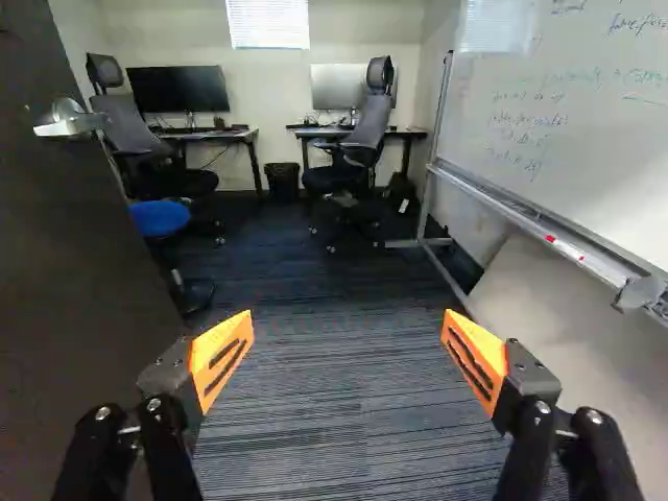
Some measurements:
Input: Depth difference? the point at (283, 71) vs. the point at (264, 485). (in m) Leave out the unit.
Output: 1.6
Input: What's the depth to the point at (413, 462)? (in m) Leave out the unit.
Output: 0.8
Input: Can you measure the point at (563, 22) to the point at (466, 143)? (in m) Leave out the unit.
Output: 0.6
Input: Check whether the point at (466, 143) lies at a greater depth than the point at (563, 22). Yes or no?
Output: Yes.
